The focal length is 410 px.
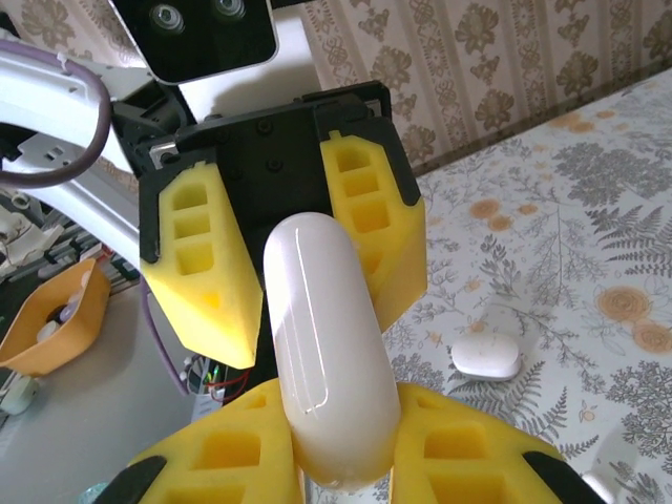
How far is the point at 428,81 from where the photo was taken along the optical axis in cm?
66.7

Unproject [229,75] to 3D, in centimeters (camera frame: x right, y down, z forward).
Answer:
(-4.1, -6.6, 15.2)

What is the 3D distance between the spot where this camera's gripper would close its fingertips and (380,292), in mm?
29

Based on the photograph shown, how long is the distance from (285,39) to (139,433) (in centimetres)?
53.0

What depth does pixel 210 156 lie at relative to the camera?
139 mm

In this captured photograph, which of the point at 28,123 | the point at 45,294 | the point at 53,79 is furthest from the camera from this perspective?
the point at 45,294

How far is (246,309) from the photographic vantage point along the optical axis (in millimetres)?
108

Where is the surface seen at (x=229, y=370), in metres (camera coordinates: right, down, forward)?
(-0.129, 0.140, 0.482)

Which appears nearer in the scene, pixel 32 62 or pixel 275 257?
pixel 275 257

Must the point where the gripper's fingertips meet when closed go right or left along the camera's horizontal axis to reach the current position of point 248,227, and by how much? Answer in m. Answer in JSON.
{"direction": "left", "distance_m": 0.036}

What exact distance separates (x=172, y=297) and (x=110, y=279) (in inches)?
35.96

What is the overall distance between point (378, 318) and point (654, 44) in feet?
2.721

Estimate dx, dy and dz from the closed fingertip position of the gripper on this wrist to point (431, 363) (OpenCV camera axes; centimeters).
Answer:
(9.1, 7.6, 31.6)

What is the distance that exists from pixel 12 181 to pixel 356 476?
0.182m

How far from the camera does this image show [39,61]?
11.37 inches

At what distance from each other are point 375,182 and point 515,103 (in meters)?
0.685

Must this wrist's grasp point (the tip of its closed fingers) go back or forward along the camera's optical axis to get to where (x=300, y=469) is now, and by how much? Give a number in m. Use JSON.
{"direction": "back", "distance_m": 0.034}

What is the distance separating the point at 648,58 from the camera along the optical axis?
67.4 cm

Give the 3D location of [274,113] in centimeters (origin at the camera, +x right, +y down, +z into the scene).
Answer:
(-2.4, -5.0, 15.0)

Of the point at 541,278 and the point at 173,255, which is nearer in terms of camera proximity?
the point at 173,255

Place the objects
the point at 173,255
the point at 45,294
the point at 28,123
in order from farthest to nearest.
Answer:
the point at 45,294 → the point at 28,123 → the point at 173,255

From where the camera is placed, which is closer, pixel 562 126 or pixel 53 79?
pixel 53 79

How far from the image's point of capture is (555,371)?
352 millimetres

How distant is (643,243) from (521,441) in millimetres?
442

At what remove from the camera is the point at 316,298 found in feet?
0.252

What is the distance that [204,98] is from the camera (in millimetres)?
157

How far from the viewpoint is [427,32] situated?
2.048ft
